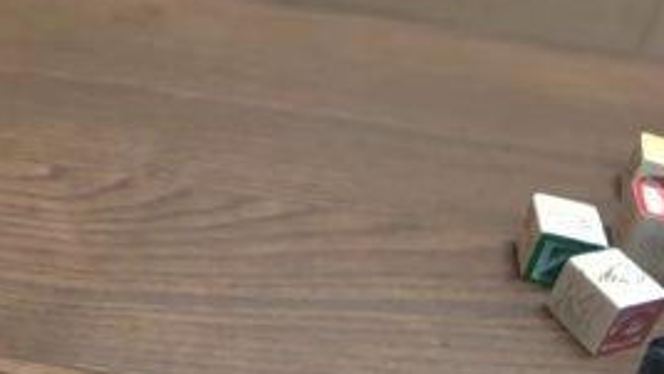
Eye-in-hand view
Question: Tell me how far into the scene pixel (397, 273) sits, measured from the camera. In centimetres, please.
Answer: About 38.7 centimetres from the camera.

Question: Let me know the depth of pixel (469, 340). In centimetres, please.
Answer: Pixel (469, 340) sits about 36.3 centimetres away.

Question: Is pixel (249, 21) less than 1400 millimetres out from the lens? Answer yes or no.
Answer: yes

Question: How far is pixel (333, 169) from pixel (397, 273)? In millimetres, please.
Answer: Roughly 79 millimetres in a straight line.

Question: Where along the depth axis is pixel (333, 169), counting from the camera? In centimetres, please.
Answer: About 44.2 centimetres from the camera.

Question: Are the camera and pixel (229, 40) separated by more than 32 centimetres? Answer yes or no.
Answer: yes

